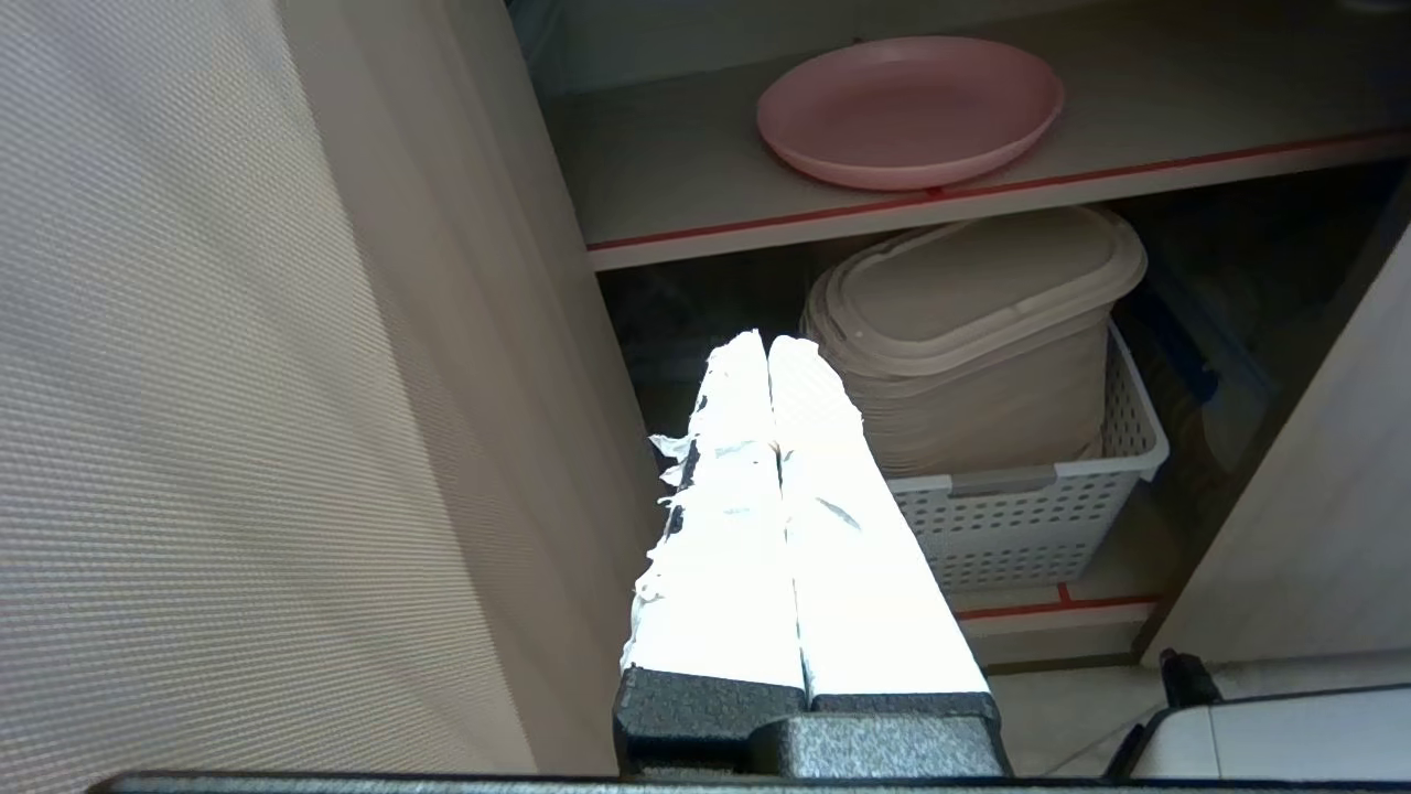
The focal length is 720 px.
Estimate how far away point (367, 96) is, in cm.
21.8
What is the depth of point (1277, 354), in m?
0.55
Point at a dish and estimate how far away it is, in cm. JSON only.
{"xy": [912, 108], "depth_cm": 50.1}
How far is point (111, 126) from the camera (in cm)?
13.7
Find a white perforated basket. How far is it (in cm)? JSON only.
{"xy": [1025, 518], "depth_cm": 59.3}
